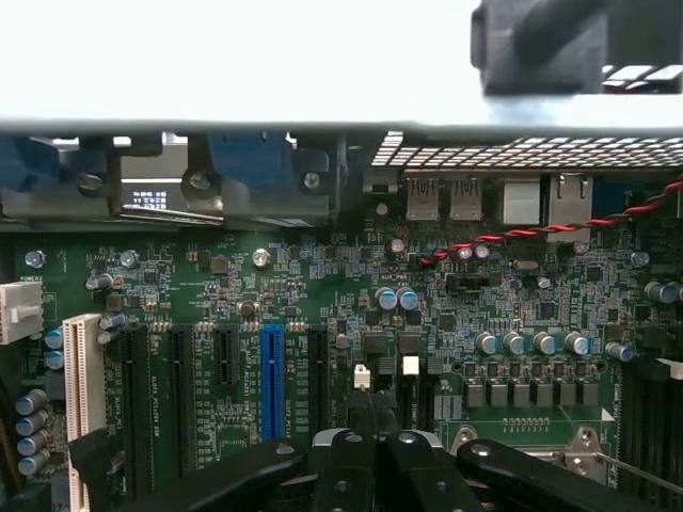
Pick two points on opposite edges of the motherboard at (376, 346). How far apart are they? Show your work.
Physical span ~ 29.7 cm
Opposite edges: (23, 374), (668, 323)
Span in pixels = sqrt((668 - 23)**2 + (374 - 323)**2) = 647 px
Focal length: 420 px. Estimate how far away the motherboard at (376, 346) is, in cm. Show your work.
Depth = focal length * physical span / span in pixels = 420 * 29.7 / 647 = 19.3 cm
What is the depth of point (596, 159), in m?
0.137
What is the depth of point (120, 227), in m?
0.171
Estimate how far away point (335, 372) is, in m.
0.191
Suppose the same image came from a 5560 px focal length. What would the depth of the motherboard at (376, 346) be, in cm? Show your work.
Depth = focal length * physical span / span in pixels = 5560 * 29.7 / 647 = 255.2 cm
